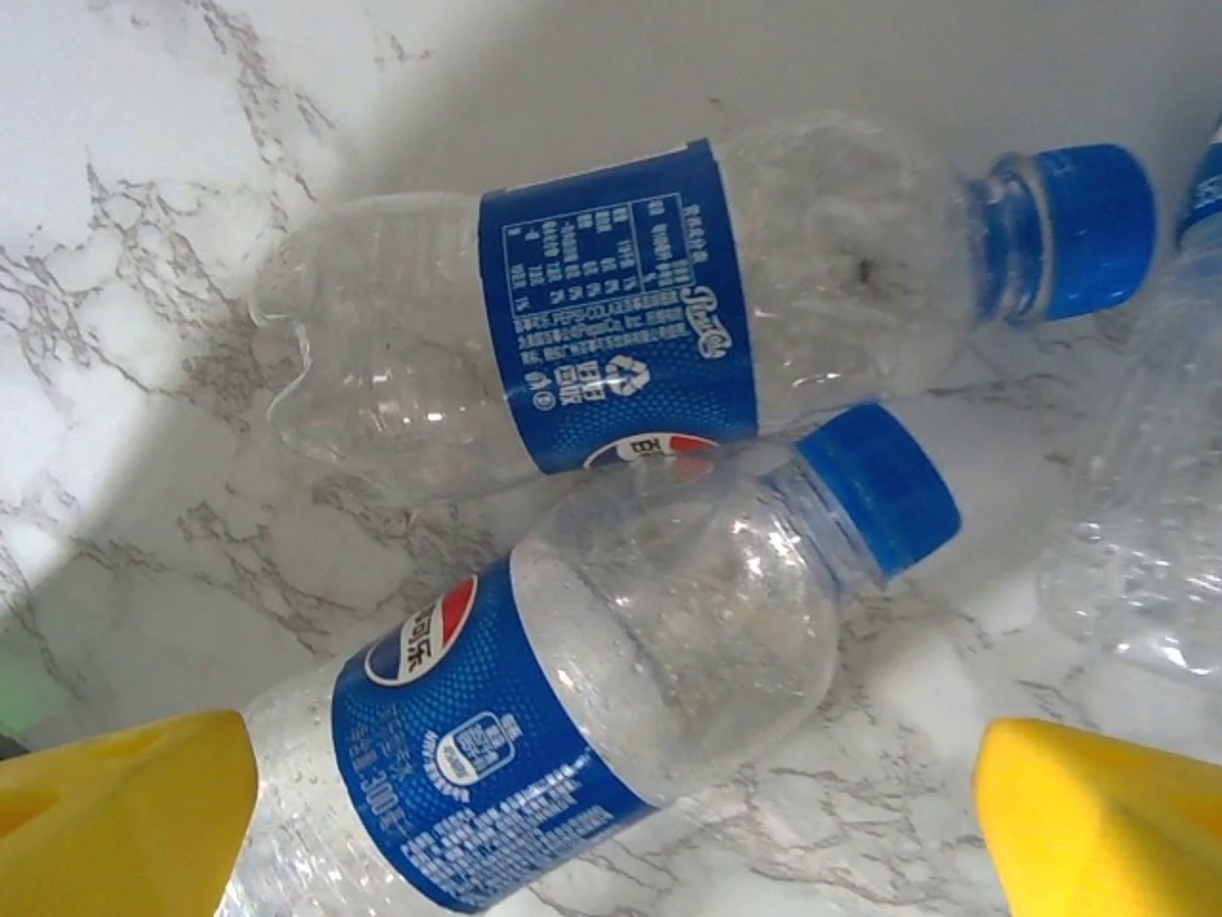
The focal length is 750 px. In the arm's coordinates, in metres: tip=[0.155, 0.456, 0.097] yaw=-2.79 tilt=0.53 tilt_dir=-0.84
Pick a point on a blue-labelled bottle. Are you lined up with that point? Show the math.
Blue-labelled bottle: at (722, 291)
Where the gripper would land: (655, 698)
Gap right in the picture ≈ 0.012 m
Gap up in the picture ≈ 0.065 m
Picture right, in the arm's axes = (cos(yaw), sin(yaw)) = (cos(-2.79), sin(-2.79)) = (-0.939, -0.344)
Picture up, in the arm's axes = (-sin(yaw), cos(yaw)) = (0.344, -0.939)
Move = gap right · picture right + gap up · picture up = 0.012 · (-0.939, -0.344) + 0.065 · (0.344, -0.939) = (0.011, -0.065) m
New position = tip + move = (0.155, 0.456) + (0.011, -0.065) = (0.166, 0.391) m
Length of the move = √(0.011² + (-0.065)²) = 0.066 m
Lined up (within 0.02 m)? 0.066 ≥ 0.02, so no
